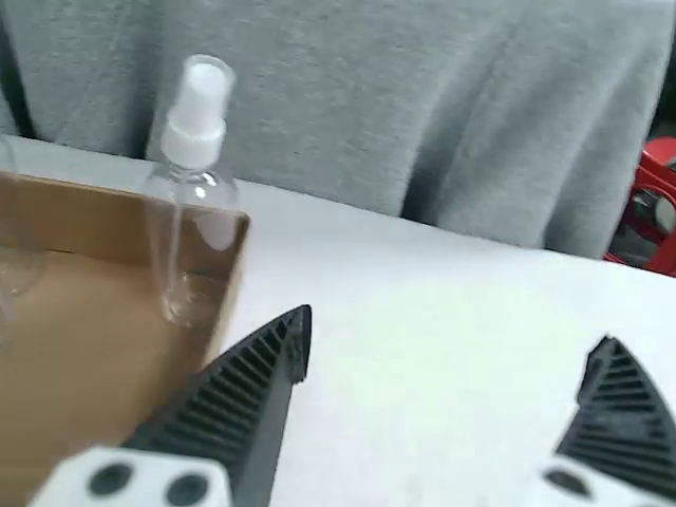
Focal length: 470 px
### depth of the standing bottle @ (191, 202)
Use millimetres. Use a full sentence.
From the viewpoint of this photo, the standing bottle @ (191, 202) is 206 millimetres away.

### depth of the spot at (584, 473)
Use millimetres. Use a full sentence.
From the viewpoint of this photo, the spot at (584, 473) is 73 millimetres away.

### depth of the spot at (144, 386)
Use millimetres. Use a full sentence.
From the viewpoint of this photo, the spot at (144, 386) is 234 millimetres away.

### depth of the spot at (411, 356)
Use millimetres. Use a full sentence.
From the viewpoint of this photo, the spot at (411, 356) is 280 millimetres away.

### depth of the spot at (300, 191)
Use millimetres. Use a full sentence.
From the viewpoint of this photo, the spot at (300, 191) is 365 millimetres away.

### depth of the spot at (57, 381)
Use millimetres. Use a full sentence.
From the viewpoint of this photo, the spot at (57, 381) is 227 millimetres away.

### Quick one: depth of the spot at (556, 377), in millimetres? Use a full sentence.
The photo places the spot at (556, 377) at a depth of 291 millimetres.

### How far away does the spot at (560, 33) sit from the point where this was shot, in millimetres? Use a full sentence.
The distance from the camera to the spot at (560, 33) is 270 millimetres.

